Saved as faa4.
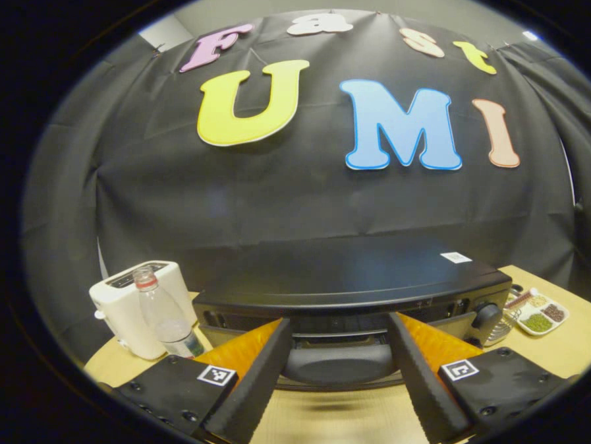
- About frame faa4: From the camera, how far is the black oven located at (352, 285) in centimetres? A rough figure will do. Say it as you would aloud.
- nineteen centimetres
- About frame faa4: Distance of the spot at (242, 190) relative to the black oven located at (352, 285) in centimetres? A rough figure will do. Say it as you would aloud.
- forty-two centimetres
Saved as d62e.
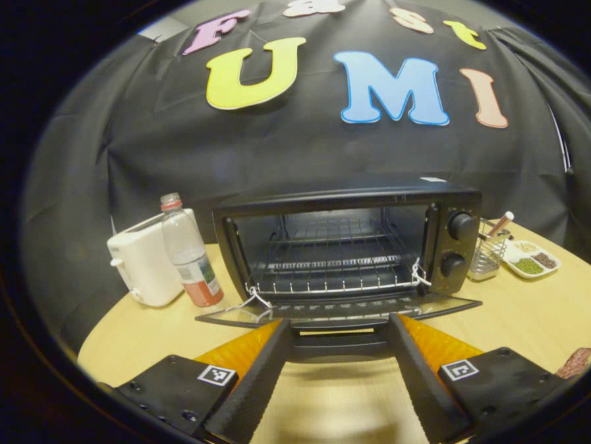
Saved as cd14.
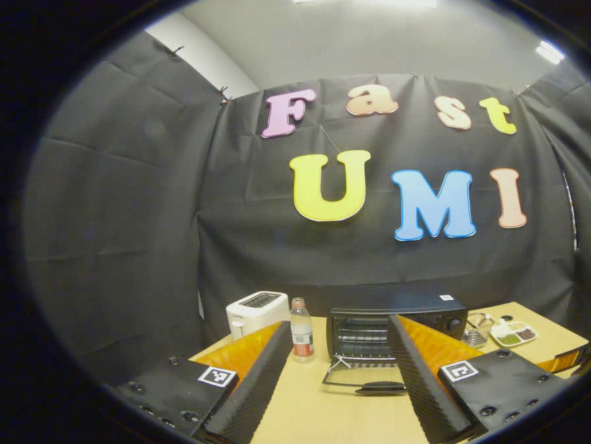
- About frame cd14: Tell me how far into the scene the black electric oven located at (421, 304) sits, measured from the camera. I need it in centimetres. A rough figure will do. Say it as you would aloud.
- forty-one centimetres
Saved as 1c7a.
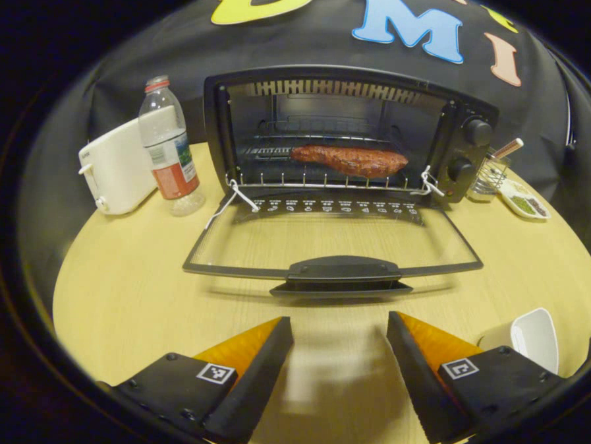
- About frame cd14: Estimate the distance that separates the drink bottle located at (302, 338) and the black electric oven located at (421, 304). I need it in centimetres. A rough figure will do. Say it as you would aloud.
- thirty-two centimetres
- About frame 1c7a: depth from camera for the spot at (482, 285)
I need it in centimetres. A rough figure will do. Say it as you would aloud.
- fifteen centimetres
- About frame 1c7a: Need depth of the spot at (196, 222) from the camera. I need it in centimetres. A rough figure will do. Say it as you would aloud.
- twenty-eight centimetres
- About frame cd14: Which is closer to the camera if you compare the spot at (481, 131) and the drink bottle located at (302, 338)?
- the drink bottle located at (302, 338)
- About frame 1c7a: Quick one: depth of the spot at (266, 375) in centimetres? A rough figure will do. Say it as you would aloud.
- eight centimetres
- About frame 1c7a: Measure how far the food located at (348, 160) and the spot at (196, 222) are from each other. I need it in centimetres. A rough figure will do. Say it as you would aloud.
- twenty-two centimetres
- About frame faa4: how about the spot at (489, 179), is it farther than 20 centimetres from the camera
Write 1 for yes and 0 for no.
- 1
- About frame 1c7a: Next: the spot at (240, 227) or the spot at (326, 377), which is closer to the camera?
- the spot at (326, 377)
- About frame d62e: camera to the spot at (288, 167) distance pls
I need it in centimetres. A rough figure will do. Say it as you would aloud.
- fifty-eight centimetres
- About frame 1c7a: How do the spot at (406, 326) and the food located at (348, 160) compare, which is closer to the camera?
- the spot at (406, 326)
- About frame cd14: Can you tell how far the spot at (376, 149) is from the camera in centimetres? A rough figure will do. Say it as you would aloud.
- eighty-one centimetres
